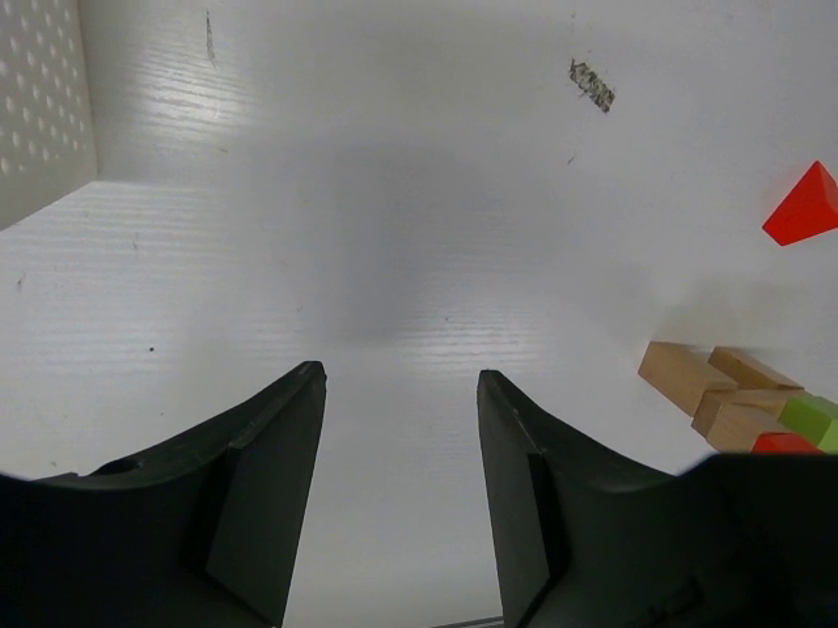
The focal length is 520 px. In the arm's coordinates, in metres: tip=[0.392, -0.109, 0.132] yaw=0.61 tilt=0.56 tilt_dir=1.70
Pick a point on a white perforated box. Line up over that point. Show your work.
White perforated box: pixel (47, 147)
Going straight down, the gripper lands at: (341, 264)
Gap right in the image ≈ -0.098 m
Gap up in the image ≈ 0.060 m
Image right, in the arm's axes = (cos(yaw), sin(yaw)) = (cos(0.61), sin(0.61)) = (0.820, 0.573)
Image up, in the arm's axes = (-sin(yaw), cos(yaw)) = (-0.573, 0.820)
Move = gap right × image right + gap up × image up = -0.098 × (0.820, 0.573) + 0.060 × (-0.573, 0.820) = (-0.115, -0.007) m
New position = tip + move = (0.392, -0.109) + (-0.115, -0.007) = (0.277, -0.116) m
Length of the move = √((-0.115)² + (-0.007)²) = 0.115 m
Already lined up (within 0.02 m)? 0.115 ≥ 0.02, so no
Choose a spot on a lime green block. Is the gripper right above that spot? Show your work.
Lime green block: pixel (809, 415)
Going straight down, the gripper lands at: (341, 264)
Gap right in the image ≈ 0.241 m
Gap up in the image ≈ -0.082 m
Image right, in the arm's axes = (cos(yaw), sin(yaw)) = (cos(0.61), sin(0.61)) = (0.820, 0.573)
Image up, in the arm's axes = (-sin(yaw), cos(yaw)) = (-0.573, 0.820)
Move = gap right × image right + gap up × image up = 0.241 × (0.820, 0.573) + (-0.082) × (-0.573, 0.820) = (0.245, 0.071) m
New position = tip + move = (0.392, -0.109) + (0.245, 0.071) = (0.637, -0.038) m
Length of the move = √(0.245² + 0.071²) = 0.255 m
Lined up (within 0.02 m)? 0.255 ≥ 0.02, so no
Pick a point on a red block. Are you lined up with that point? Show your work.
Red block: pixel (807, 212)
Going straight down, the gripper lands at: (341, 264)
Gap right in the image ≈ 0.271 m
Gap up in the image ≈ 0.017 m
Image right, in the arm's axes = (cos(yaw), sin(yaw)) = (cos(0.61), sin(0.61)) = (0.820, 0.573)
Image up, in the arm's axes = (-sin(yaw), cos(yaw)) = (-0.573, 0.820)
Move = gap right × image right + gap up × image up = 0.271 × (0.820, 0.573) + 0.017 × (-0.573, 0.820) = (0.212, 0.169) m
New position = tip + move = (0.392, -0.109) + (0.212, 0.169) = (0.604, 0.060) m
Length of the move = √(0.212² + 0.169²) = 0.271 m
Lined up (within 0.02 m)? 0.271 ≥ 0.02, so no
